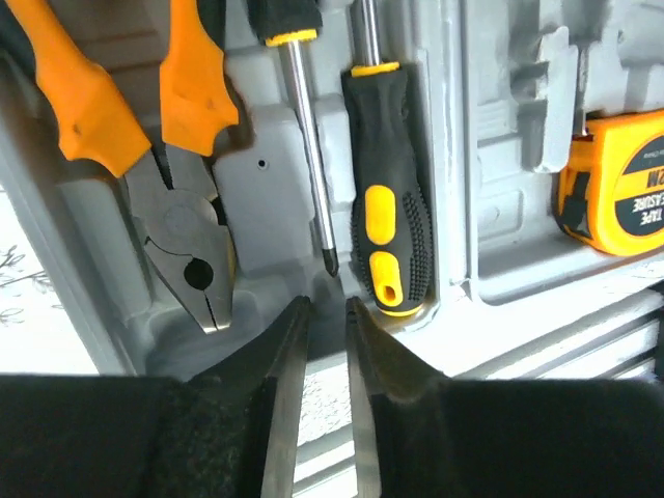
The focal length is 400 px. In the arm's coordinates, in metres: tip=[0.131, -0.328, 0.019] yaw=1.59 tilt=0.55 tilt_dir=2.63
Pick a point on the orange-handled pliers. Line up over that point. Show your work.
Orange-handled pliers: at (188, 246)
Where the gripper would land: (323, 304)
Offset right in the image: about -0.043 m
Offset up in the image: about 0.032 m
Image right, in the arm's axes = (cos(yaw), sin(yaw)) = (cos(1.59), sin(1.59)) = (-0.019, 1.000)
Image up, in the arm's axes = (-sin(yaw), cos(yaw)) = (-1.000, -0.019)
Move = offset right * image right + offset up * image up = -0.043 * (-0.019, 1.000) + 0.032 * (-1.000, -0.019) = (-0.031, -0.044) m
Goal = tip + move = (0.131, -0.328) + (-0.031, -0.044) = (0.100, -0.372) m
Distance to move = sqrt((-0.031)^2 + (-0.044)^2) = 0.054 m
Already lined up (within 0.02 m)? 0.054 >= 0.02, so no
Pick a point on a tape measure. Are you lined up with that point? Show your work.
Tape measure: at (612, 178)
Where the gripper would land: (323, 304)
Offset right in the image: about 0.105 m
Offset up in the image: about 0.044 m
Image right, in the arm's axes = (cos(yaw), sin(yaw)) = (cos(1.59), sin(1.59)) = (-0.019, 1.000)
Image up, in the arm's axes = (-sin(yaw), cos(yaw)) = (-1.000, -0.019)
Move = offset right * image right + offset up * image up = 0.105 * (-0.019, 1.000) + 0.044 * (-1.000, -0.019) = (-0.046, 0.104) m
Goal = tip + move = (0.131, -0.328) + (-0.046, 0.104) = (0.085, -0.224) m
Distance to move = sqrt((-0.046)^2 + 0.104^2) = 0.114 m
Lined up (within 0.02 m)? 0.114 >= 0.02, so no
